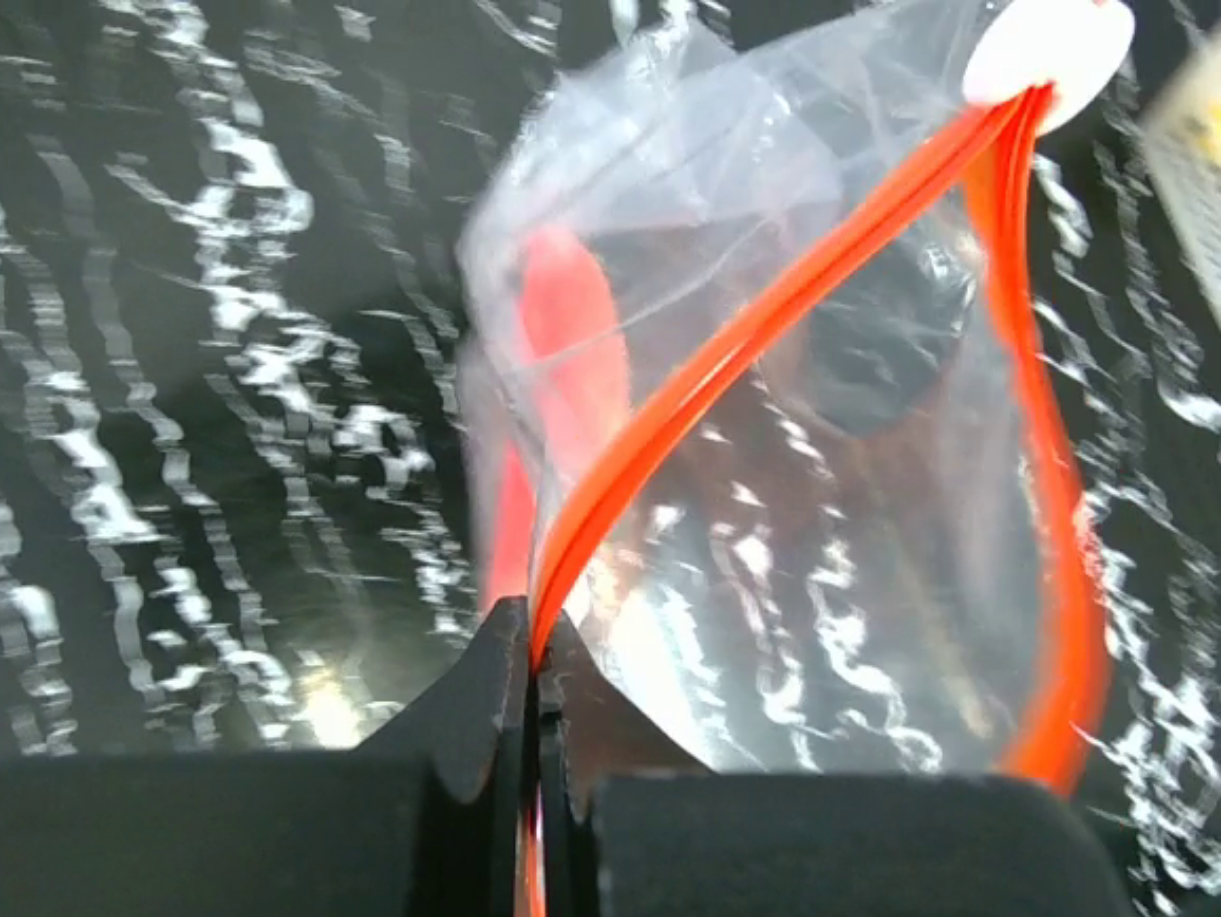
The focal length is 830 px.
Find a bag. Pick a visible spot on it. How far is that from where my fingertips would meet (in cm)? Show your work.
Where the fingertips would meet: pixel (537, 621), depth ≈ 14.9 cm
Bag: pixel (767, 438), depth ≈ 38.9 cm
Forward = object depth - fingertip depth = 38.9 - 14.9 = 24.0 cm
Right of the fingertips ≈ 10.6 cm
Down from the fingertips ≈ -5.5 cm
Distance = sqrt(forward^2 + right^2 + down^2) = sqrt(24.0^2 + 10.6^2 + (-5.5)^2) = 26.8 cm
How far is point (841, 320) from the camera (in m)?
0.395
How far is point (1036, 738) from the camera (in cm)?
41.6
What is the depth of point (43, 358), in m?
0.391
